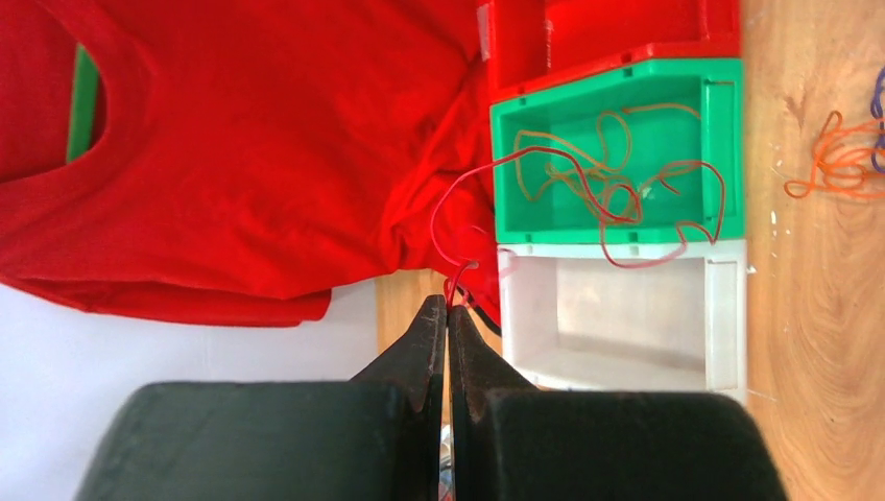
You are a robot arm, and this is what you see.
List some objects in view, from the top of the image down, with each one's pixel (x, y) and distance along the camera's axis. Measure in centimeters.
1. red plastic bin: [535, 45], 41.6 cm
2. green plastic bin: [87, 76], 30.6 cm
3. green plastic bin: [713, 88], 29.9 cm
4. red t-shirt: [253, 160], 41.8 cm
5. orange string: [835, 169], 29.2 cm
6. white plastic bin: [572, 318], 44.1 cm

